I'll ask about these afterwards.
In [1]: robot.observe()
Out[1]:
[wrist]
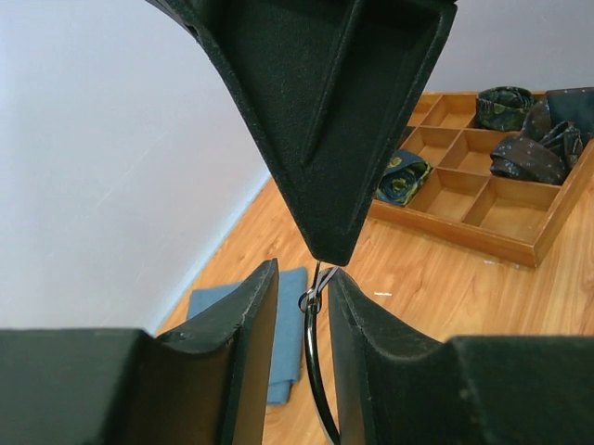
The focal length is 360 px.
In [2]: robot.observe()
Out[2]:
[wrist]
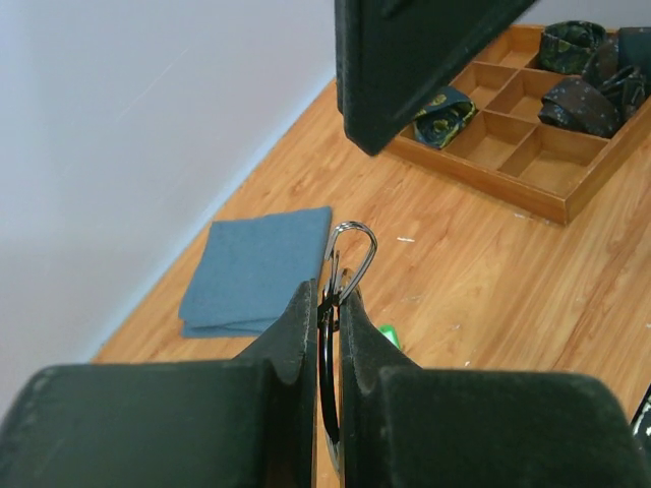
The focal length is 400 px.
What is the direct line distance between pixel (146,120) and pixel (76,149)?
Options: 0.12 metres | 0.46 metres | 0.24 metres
0.12 metres
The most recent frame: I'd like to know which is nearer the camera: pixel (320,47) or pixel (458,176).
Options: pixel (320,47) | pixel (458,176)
pixel (458,176)
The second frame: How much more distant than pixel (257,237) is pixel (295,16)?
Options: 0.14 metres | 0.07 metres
0.14 metres
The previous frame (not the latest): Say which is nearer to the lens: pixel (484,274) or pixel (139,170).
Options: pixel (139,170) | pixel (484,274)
pixel (484,274)
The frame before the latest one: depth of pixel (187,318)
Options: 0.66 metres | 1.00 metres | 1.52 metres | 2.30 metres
0.66 metres
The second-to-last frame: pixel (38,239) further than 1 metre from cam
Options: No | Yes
No
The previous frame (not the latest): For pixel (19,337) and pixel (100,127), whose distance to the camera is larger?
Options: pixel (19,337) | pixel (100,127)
pixel (100,127)
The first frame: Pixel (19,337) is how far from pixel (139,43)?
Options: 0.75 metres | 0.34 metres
0.75 metres
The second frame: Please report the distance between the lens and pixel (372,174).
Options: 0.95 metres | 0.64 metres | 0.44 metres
0.64 metres
